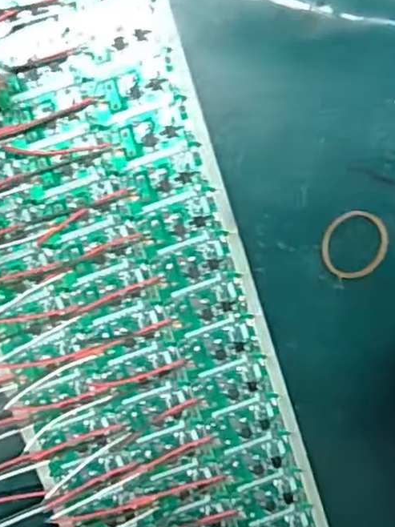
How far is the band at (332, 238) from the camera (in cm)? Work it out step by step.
Edge pixels: (355, 209), (355, 280)
Physical size: about 3.1 cm
Size in the image = 280 - 209 = 71 px
Focal length: about 600 px
Depth = focal length * physical size / size in the image = 600 * 3.1 / 71 = 26.2 cm
